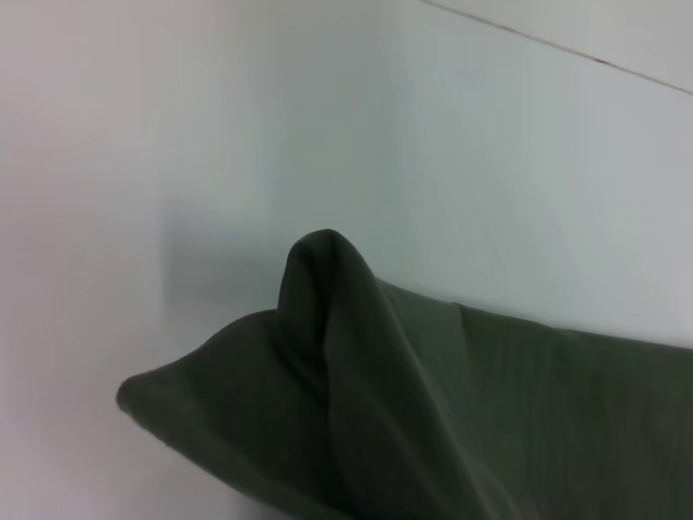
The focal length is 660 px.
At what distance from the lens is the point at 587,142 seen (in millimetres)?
491

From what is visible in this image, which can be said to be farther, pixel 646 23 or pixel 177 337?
pixel 646 23

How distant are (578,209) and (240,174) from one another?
25.9cm

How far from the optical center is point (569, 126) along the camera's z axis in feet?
1.588

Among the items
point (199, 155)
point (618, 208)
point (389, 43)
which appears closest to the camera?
point (199, 155)

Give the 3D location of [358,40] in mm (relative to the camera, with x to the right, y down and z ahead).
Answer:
(11, -131, 389)

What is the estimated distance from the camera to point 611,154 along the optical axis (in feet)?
1.657

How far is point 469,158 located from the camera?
1.368ft

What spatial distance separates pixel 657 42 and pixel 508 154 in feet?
0.844

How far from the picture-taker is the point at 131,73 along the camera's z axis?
0.306 meters

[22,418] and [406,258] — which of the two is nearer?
[22,418]

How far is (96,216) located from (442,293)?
0.192 meters

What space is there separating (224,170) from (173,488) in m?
0.146

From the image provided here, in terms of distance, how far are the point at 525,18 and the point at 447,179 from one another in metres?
0.168

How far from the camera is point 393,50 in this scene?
0.403 m

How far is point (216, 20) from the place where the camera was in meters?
0.338

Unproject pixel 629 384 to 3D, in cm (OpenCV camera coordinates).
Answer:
(18.9, 7.8, 43.3)

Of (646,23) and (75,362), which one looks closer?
(75,362)

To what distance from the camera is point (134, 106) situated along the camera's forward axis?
30.2cm

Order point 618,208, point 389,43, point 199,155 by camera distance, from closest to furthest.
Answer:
point 199,155 → point 389,43 → point 618,208

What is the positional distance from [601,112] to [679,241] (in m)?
0.121

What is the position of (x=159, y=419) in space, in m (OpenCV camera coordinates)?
(-0.075, 0.065, 0.275)

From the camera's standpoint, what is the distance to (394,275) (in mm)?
362
